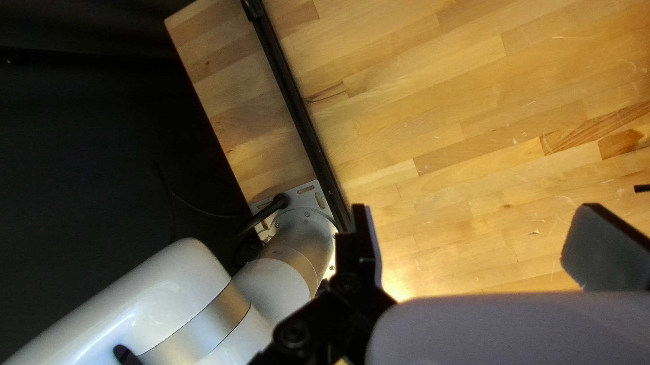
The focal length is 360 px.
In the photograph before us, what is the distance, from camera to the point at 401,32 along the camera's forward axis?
1.550 feet

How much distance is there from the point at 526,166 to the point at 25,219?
790 mm

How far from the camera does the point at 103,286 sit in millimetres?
690

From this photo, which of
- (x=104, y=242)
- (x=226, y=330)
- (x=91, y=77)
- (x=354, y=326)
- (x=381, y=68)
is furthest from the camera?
(x=91, y=77)

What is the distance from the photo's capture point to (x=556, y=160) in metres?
0.471

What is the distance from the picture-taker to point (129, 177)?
79.4 cm

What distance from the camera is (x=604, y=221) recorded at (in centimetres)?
13.1

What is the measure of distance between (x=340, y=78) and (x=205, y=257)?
0.317 m

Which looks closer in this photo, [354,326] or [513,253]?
[354,326]

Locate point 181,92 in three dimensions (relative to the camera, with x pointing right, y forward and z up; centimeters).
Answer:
(-39.6, 100.7, 28.1)

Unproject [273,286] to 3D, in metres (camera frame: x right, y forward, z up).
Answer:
(-0.052, 0.379, -0.101)

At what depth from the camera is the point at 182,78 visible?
3.371ft

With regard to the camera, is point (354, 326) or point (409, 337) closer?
point (409, 337)

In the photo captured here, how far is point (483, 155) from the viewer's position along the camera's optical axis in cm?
49.0

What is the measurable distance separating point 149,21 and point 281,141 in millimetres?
517

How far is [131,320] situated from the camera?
280mm

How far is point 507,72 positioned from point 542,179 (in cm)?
15.0

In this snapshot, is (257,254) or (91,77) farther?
(91,77)

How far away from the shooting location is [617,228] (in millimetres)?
125

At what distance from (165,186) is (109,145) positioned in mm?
147

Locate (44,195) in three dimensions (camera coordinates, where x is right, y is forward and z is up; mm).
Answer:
(-496, 640, -6)

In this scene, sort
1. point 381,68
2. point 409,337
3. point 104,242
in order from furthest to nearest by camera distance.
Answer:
point 104,242 → point 381,68 → point 409,337

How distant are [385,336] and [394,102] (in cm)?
45.9
